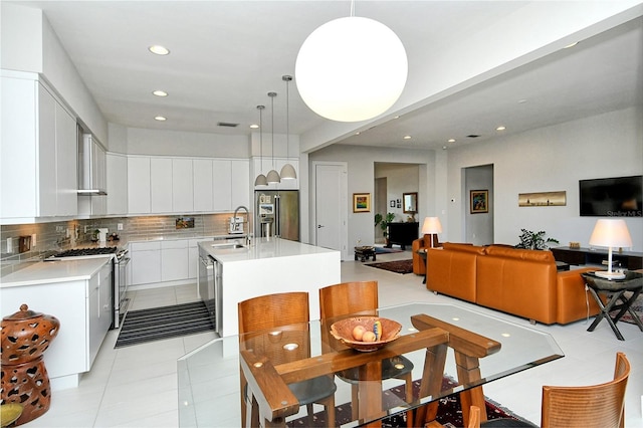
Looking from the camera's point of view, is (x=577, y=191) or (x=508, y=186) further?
(x=508, y=186)

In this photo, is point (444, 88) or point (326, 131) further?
point (326, 131)

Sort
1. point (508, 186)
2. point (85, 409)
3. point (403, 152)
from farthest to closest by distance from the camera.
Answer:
point (403, 152) → point (508, 186) → point (85, 409)

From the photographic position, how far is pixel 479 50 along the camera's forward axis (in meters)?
2.97

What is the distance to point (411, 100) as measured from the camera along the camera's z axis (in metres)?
3.76

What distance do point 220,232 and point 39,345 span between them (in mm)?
4578

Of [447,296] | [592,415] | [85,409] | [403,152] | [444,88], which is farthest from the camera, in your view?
[403,152]

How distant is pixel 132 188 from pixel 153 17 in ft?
13.1

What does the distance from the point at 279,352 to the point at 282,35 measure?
2.58m

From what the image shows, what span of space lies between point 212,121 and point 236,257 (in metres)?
3.13

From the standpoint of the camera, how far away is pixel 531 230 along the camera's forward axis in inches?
292

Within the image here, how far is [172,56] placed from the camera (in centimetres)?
340

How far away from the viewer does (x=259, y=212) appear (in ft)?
21.4

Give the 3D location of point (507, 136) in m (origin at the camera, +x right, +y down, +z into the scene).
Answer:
(4.20, -1.75, 7.84)

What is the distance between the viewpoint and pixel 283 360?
5.55ft

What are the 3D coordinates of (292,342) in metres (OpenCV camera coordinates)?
(-0.16, 0.72, 1.95)

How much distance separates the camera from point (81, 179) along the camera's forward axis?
4.10 meters

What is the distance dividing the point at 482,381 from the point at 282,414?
36.0 inches

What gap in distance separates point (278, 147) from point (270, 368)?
553 cm

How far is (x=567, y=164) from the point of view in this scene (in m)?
6.77

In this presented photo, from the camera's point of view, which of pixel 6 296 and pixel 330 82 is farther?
pixel 6 296

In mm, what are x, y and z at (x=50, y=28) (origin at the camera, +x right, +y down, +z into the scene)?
(-2157, -1477, 2771)

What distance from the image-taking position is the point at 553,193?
701cm
